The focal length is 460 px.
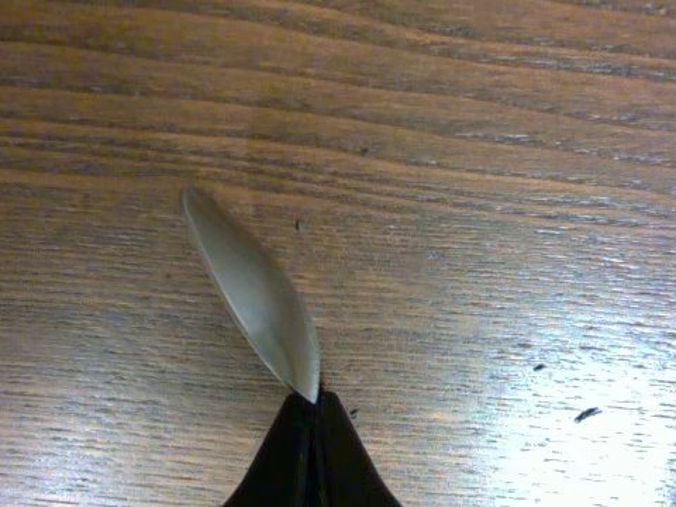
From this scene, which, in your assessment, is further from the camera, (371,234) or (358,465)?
(371,234)

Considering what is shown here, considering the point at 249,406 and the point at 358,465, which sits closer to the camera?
the point at 358,465

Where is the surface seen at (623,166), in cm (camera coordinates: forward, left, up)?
(8.8, -5.3, 1.6)

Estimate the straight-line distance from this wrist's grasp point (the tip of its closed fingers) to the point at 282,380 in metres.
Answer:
0.01

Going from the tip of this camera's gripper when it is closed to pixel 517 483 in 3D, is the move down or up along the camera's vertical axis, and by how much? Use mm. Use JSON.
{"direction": "down", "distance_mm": 19}

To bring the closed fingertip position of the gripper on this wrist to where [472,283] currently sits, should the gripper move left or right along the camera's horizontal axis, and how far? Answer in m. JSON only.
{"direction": "right", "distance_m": 0.032}

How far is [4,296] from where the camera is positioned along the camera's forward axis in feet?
0.28

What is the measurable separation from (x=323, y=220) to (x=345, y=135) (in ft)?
0.05

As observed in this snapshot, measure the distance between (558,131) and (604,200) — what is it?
0.02m

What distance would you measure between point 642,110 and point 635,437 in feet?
0.23

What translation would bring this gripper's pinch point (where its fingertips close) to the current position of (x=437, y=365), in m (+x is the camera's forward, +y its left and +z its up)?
(0.002, -0.026, 0.010)

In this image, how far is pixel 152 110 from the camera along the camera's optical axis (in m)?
0.08

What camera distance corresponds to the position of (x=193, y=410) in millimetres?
96

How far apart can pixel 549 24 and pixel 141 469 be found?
0.395 ft

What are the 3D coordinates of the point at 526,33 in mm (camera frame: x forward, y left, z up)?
(80, -33, 38)

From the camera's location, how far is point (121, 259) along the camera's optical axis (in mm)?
86

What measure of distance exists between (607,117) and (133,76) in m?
0.09

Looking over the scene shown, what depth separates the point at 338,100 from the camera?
82 millimetres

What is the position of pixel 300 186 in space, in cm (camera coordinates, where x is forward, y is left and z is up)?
(8.5, 0.7, 1.2)

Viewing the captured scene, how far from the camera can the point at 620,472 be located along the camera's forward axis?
0.351 feet

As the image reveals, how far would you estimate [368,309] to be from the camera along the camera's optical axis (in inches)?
3.65

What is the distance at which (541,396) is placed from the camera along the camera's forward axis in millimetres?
100

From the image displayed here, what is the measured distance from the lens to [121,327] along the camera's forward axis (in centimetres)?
9.0
